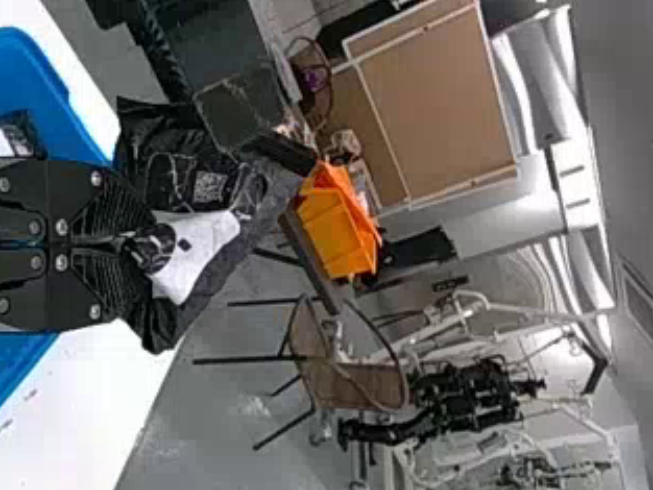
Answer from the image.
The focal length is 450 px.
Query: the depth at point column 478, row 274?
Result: 505.6 centimetres
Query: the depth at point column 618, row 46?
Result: 354.4 centimetres
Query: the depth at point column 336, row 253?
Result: 145.9 centimetres
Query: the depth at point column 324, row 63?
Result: 310.7 centimetres
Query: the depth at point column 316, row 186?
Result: 141.3 centimetres
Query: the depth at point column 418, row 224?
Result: 525.2 centimetres
